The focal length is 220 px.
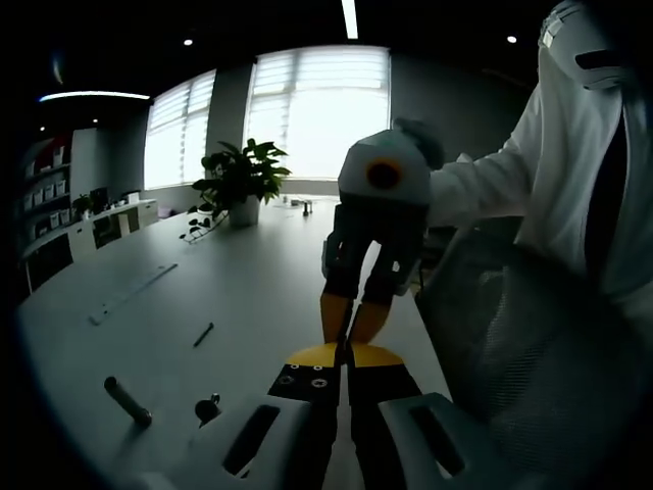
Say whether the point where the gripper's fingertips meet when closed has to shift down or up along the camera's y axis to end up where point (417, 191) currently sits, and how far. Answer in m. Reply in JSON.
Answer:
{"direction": "up", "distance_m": 0.102}

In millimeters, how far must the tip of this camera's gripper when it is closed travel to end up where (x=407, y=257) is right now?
86

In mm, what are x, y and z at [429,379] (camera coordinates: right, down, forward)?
(107, 156, 211)

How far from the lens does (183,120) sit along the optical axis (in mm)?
2221

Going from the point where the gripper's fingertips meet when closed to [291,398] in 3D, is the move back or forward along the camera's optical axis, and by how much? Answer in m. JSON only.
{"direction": "back", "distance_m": 0.053}

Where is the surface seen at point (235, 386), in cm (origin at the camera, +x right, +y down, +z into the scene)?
(-11.8, 15.3, 18.5)

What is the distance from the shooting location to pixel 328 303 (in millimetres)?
151

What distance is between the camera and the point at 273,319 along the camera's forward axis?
12.28 inches

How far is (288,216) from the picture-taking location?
1.012m

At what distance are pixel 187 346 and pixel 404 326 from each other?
0.324 metres

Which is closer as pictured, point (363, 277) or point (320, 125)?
point (363, 277)

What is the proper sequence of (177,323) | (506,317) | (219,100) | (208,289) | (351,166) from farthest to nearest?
1. (219,100)
2. (208,289)
3. (177,323)
4. (506,317)
5. (351,166)

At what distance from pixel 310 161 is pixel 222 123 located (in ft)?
4.467

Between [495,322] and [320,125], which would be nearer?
[495,322]

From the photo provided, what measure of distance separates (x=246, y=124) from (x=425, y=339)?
2831mm

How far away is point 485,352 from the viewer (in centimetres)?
21.1

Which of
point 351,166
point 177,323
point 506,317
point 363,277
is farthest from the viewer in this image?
point 363,277

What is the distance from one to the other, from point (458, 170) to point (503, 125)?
9.304ft

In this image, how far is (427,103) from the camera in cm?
188.8

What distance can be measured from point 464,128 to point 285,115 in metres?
2.107

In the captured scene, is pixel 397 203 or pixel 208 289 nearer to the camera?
pixel 397 203

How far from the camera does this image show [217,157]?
68.1 cm

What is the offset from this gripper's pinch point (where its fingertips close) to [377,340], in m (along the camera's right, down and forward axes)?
(0.047, 0.068, 0.165)

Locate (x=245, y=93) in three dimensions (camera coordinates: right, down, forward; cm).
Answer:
(-120.0, -196.9, 200.6)

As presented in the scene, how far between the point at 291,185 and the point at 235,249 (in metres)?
1.980

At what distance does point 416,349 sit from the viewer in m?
0.261

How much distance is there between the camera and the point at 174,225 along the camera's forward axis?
2.686 feet
